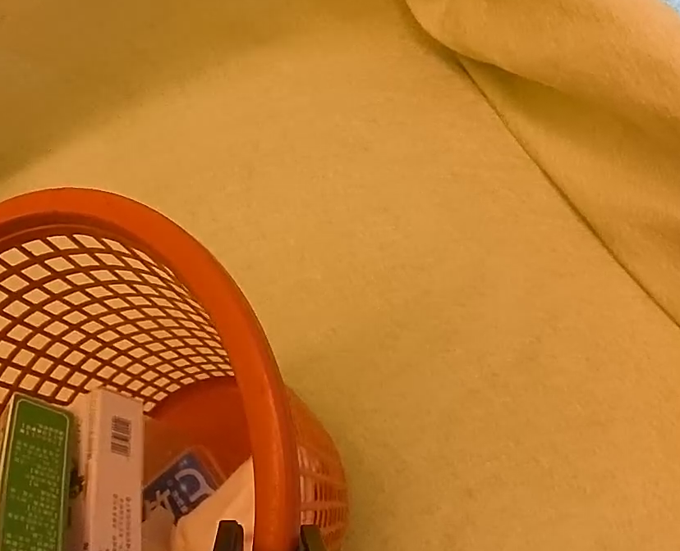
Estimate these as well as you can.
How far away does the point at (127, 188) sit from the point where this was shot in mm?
About 473 mm
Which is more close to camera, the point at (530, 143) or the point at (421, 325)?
The point at (421, 325)
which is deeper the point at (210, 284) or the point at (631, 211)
The point at (631, 211)
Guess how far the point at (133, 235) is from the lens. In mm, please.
About 148 mm
